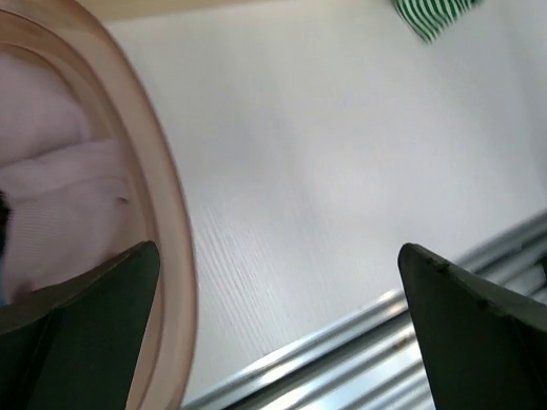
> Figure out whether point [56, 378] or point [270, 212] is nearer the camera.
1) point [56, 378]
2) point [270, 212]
1) point [56, 378]
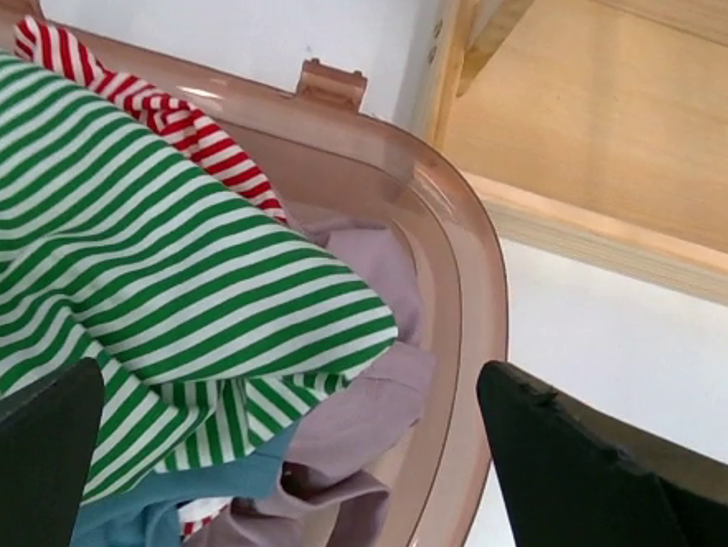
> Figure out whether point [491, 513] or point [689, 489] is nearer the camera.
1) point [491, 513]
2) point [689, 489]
2) point [689, 489]
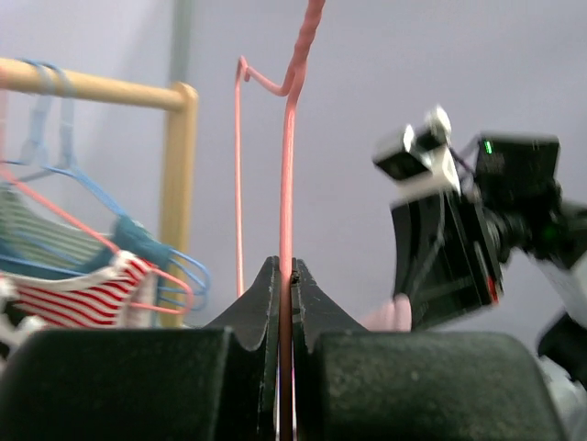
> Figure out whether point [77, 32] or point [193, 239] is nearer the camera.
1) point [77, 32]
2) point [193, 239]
1) point [77, 32]
